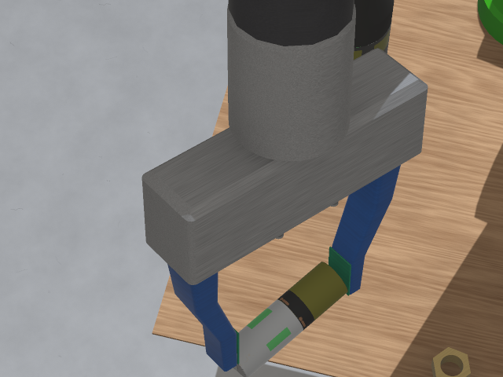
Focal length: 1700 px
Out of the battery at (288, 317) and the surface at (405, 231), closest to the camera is the battery at (288, 317).
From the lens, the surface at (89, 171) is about 2.40 m away.
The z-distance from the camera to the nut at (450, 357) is 1.26 m.
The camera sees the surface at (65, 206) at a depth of 2.37 m.
